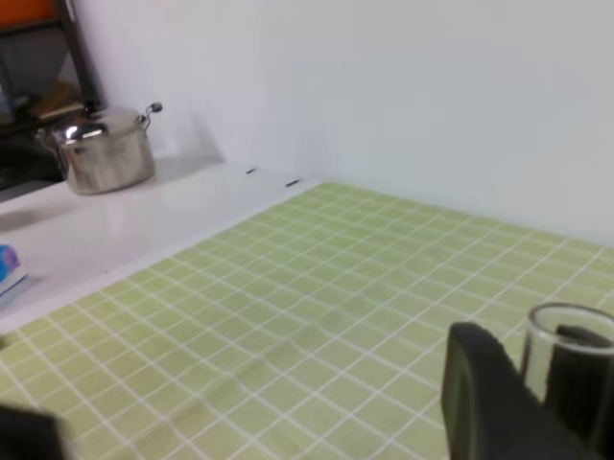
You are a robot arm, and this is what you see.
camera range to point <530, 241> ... 78.4 centimeters
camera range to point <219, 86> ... 129.4 centimeters
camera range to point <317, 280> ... 76.5 centimeters
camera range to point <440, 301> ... 67.8 centimeters
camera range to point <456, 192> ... 89.8 centimeters
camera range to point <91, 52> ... 174.8 centimeters
